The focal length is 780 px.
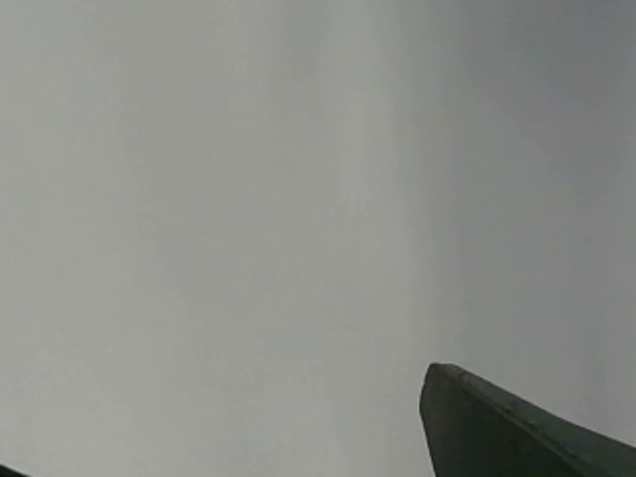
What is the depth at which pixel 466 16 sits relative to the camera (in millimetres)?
276

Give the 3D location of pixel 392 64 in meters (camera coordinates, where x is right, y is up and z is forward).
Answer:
(0.027, 0.065, 0.295)

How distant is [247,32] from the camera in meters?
0.32

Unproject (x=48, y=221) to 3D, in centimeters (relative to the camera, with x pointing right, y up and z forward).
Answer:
(-15.8, 0.9, 42.6)

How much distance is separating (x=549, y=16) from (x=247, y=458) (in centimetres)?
27.2

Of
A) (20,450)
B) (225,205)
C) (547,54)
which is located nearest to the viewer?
(547,54)

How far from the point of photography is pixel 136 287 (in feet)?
1.34

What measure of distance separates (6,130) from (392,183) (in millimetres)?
233

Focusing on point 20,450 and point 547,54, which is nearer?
point 547,54

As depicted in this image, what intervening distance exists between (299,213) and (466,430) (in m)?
0.21

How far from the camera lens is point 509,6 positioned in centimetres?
26.8

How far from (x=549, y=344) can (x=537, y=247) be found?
0.133ft

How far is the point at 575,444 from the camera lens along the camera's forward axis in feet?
0.34

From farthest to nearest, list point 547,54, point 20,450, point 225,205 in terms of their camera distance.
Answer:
1. point 20,450
2. point 225,205
3. point 547,54

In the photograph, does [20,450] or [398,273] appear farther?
[20,450]

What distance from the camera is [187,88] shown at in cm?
34.4

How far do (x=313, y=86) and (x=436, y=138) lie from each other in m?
0.06

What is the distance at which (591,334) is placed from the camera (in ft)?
0.98

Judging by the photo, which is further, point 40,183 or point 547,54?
point 40,183

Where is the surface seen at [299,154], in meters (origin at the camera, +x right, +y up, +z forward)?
(-0.010, 0.035, 0.329)

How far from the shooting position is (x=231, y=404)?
0.41m

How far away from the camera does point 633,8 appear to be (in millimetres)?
252

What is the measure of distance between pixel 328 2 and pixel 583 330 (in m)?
0.16
